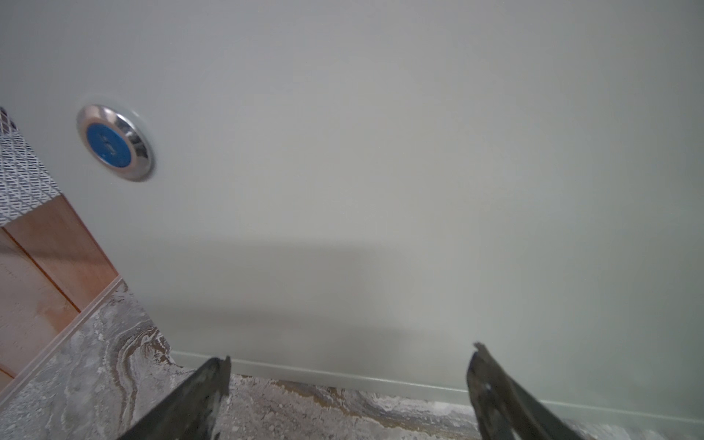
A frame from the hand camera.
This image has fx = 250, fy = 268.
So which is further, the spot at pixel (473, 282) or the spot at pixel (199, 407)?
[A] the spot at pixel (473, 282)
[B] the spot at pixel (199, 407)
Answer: A
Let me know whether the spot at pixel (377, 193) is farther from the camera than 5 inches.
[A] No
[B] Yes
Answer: A
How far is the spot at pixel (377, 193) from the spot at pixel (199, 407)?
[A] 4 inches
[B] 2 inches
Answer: A
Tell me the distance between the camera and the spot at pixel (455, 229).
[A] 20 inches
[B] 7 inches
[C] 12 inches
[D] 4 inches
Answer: D
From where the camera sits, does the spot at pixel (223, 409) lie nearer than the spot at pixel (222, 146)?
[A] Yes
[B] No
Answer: B
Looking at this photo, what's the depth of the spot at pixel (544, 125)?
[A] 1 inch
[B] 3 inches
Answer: B
